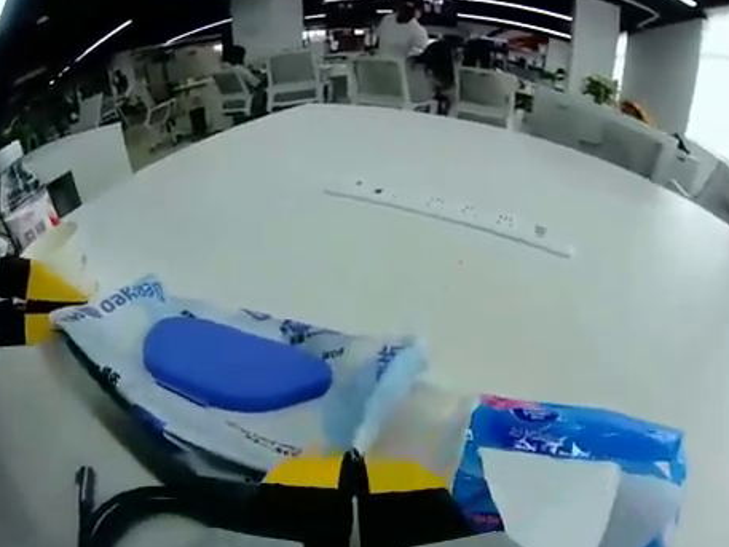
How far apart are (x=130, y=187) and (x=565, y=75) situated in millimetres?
4740

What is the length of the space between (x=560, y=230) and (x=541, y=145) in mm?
447

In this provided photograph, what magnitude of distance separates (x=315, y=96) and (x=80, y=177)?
5.857 feet

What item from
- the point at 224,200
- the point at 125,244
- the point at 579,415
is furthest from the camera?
the point at 224,200

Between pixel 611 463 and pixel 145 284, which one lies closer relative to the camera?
pixel 611 463

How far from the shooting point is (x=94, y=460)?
0.13m

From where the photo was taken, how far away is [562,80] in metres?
3.22

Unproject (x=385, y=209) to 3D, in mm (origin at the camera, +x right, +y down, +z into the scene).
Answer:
(23, -71, 370)

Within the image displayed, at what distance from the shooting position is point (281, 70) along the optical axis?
228.2 cm

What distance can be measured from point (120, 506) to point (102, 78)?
547.0 centimetres

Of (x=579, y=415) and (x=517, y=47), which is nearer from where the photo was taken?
(x=579, y=415)

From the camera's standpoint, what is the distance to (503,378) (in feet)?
0.65

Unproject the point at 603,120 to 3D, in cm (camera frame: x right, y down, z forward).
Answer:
(65.2, -43.0, 67.8)

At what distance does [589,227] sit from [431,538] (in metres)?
0.44

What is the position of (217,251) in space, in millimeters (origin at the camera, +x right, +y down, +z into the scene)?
(-141, -24, 305)

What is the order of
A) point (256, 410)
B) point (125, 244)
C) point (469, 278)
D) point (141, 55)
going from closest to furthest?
point (256, 410)
point (469, 278)
point (125, 244)
point (141, 55)

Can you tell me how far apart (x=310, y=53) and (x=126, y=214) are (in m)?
2.42

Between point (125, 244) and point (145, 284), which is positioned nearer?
point (145, 284)

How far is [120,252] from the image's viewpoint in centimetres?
31.1

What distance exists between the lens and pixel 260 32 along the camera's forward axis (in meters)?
3.50

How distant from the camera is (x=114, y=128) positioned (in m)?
1.33

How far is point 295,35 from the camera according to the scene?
11.660 ft

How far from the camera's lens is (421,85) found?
2018mm
